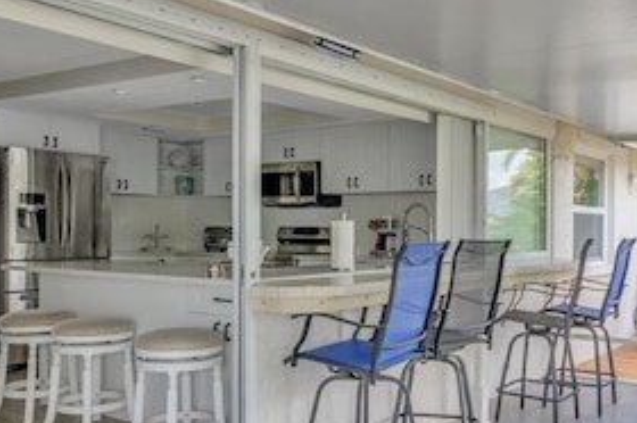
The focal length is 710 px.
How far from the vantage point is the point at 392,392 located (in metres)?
4.09

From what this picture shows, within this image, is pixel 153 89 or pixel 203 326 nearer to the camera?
pixel 203 326

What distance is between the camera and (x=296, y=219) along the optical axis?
6.97 meters

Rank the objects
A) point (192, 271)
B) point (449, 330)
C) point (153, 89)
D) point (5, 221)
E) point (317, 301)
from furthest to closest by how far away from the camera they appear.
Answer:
point (5, 221) → point (153, 89) → point (192, 271) → point (449, 330) → point (317, 301)

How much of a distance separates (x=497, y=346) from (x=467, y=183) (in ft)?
4.26

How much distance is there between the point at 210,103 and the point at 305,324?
121 inches

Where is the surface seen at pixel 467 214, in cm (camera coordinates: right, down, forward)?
(106, 3, 490)

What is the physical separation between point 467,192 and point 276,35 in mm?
2090

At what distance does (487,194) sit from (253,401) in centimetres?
253

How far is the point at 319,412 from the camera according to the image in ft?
12.0

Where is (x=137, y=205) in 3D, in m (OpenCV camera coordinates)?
(-1.80, -0.05, 7.63)

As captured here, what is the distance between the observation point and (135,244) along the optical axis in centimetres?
763

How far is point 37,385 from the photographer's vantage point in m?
4.74

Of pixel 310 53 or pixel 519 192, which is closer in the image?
pixel 310 53

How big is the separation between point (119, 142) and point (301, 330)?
433 centimetres

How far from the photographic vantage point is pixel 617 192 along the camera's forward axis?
726 centimetres

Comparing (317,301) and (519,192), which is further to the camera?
(519,192)

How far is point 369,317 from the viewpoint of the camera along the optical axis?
385cm

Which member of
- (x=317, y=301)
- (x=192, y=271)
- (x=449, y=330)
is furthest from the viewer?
(x=192, y=271)

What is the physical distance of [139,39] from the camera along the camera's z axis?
319 centimetres

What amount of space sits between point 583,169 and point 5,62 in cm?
484

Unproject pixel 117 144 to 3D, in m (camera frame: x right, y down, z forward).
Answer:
(-1.89, -0.64, 7.23)

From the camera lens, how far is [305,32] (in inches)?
134
